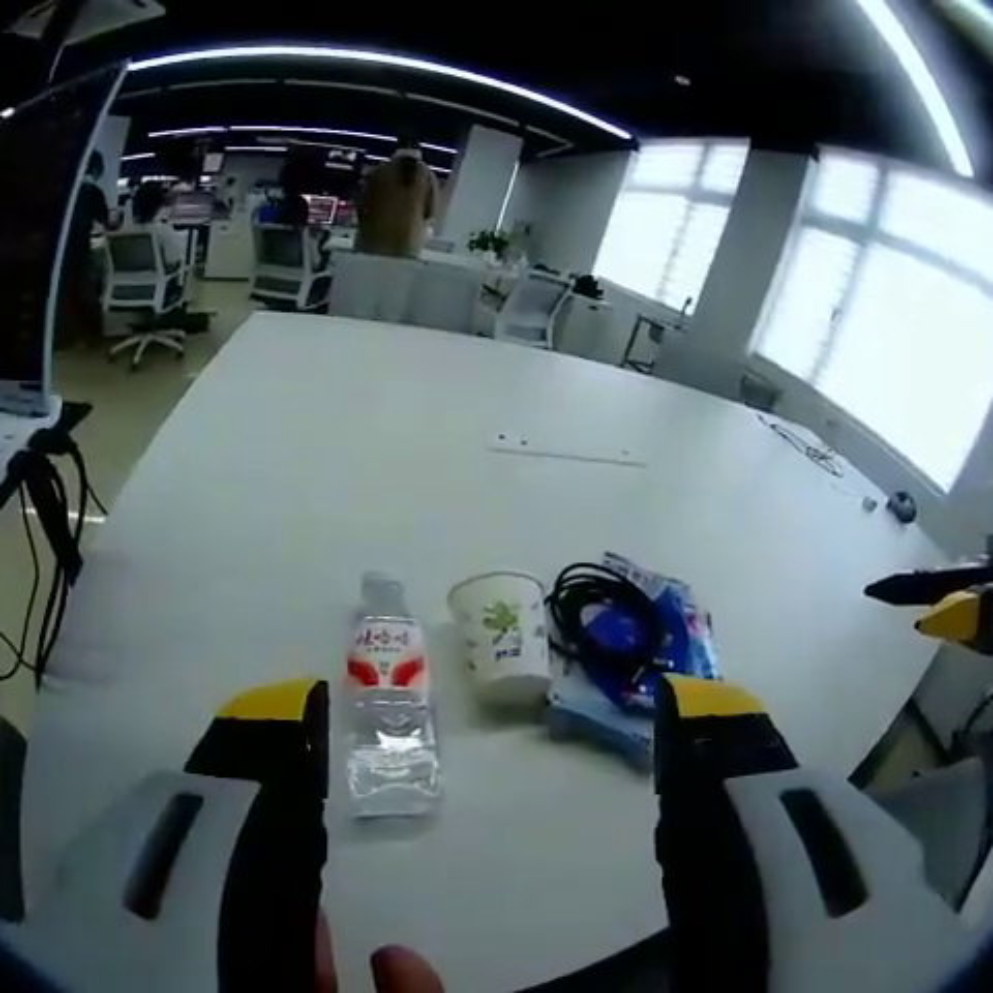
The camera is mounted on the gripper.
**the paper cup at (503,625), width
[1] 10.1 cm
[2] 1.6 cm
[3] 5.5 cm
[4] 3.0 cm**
[3] 5.5 cm

